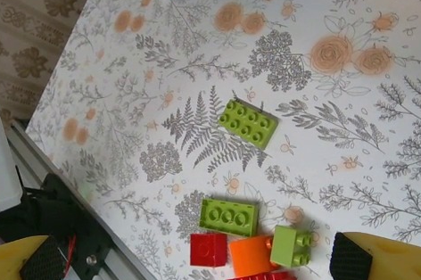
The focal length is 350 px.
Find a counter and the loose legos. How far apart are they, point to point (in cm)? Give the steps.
Counter: pixel (404, 129), depth ≈ 29.0 cm
Loose legos: pixel (248, 247), depth ≈ 31.9 cm
Difference in the image plane ≈ 16.8 cm
Depth difference = 31.9 - 29.0 = 2.9 cm
Straight-line distance = √(difference in the image plane² + depth difference²) = √(16.8² + 2.9²) = 17.0 cm
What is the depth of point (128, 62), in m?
0.544
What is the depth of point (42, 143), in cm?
63.9
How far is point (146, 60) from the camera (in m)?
0.517
